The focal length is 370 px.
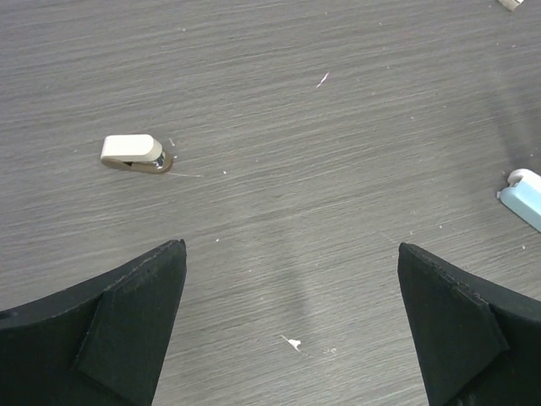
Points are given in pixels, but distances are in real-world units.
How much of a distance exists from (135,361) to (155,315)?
0.056ft

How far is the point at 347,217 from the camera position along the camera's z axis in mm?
385

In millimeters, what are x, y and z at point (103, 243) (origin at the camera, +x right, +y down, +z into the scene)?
(-166, 40, 377)

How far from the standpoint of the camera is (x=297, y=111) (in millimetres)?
416

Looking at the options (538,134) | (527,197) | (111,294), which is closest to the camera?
(111,294)

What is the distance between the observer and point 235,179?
39.5 centimetres

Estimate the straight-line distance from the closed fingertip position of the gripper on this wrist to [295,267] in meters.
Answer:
0.228

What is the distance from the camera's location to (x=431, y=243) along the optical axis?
37.8 cm

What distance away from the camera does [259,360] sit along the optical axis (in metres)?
0.349

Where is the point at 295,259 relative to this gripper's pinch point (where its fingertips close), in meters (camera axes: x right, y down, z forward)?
(0.017, 0.039, 0.225)

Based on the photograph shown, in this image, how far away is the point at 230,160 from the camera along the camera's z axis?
0.401 m

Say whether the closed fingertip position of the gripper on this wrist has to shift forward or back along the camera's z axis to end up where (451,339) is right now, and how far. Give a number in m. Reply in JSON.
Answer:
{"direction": "back", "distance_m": 0.055}

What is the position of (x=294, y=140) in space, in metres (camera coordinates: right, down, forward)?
(0.028, -0.069, 0.407)

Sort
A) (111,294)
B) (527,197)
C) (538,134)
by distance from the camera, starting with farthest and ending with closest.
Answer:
(538,134), (527,197), (111,294)

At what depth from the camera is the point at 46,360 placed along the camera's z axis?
6.9cm

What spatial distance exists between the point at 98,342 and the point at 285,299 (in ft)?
0.952

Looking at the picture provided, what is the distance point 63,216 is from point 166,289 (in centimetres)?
30.8

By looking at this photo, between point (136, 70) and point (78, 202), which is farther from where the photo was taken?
point (136, 70)

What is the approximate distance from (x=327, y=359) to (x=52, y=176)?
0.337 metres

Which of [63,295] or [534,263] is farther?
[534,263]

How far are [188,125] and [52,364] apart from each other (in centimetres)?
36.2

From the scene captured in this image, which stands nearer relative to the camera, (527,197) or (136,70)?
(527,197)

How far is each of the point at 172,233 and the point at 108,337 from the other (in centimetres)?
29.6

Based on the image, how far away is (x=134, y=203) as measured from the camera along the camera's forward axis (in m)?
0.388

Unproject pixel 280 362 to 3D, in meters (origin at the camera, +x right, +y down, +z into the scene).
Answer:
(0.010, 0.153, 0.349)

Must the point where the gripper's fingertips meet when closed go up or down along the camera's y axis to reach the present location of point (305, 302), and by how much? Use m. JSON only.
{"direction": "down", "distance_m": 0.081}

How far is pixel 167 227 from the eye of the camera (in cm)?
38.2
